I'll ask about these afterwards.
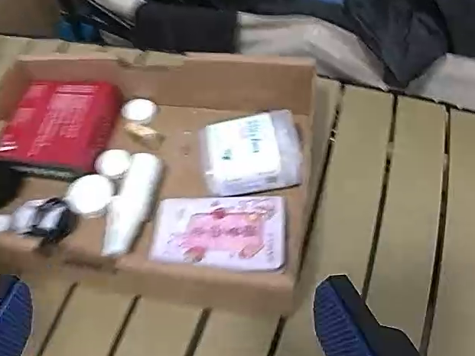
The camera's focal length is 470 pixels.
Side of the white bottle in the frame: left.
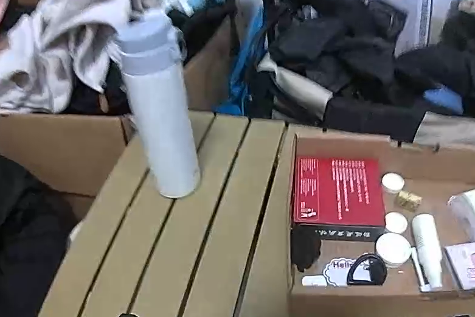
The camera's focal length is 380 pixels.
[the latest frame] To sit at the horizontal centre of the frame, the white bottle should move left.
